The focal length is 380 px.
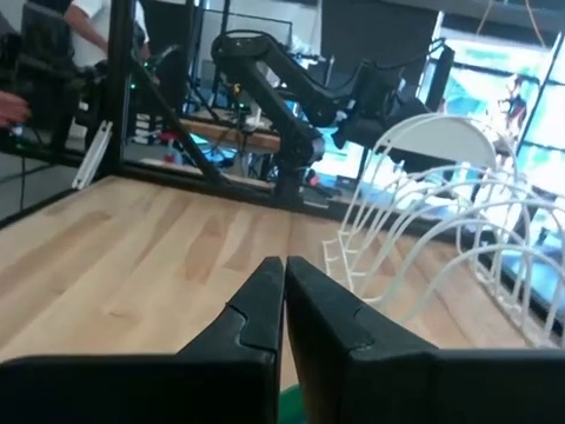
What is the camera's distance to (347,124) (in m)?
0.681

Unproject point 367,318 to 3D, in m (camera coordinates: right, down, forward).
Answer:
(0.015, 0.019, 0.071)

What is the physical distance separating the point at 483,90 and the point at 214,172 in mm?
4371

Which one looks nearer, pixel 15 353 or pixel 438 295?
pixel 15 353

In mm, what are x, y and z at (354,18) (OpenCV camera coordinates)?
(753, -2027, 4034)

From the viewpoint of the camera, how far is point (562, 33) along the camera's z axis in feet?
12.497

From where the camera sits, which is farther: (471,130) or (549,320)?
(471,130)

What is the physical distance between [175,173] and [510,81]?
4380 millimetres

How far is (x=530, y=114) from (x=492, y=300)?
13.859ft

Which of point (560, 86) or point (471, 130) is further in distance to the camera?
point (560, 86)

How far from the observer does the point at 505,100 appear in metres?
4.137

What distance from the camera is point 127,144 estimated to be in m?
0.764

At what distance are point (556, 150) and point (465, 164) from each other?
13.220 ft

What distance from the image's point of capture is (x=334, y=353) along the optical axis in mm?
64

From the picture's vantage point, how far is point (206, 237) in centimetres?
57.4

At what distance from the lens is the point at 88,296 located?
380 millimetres

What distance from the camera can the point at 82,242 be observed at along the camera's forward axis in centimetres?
48.0
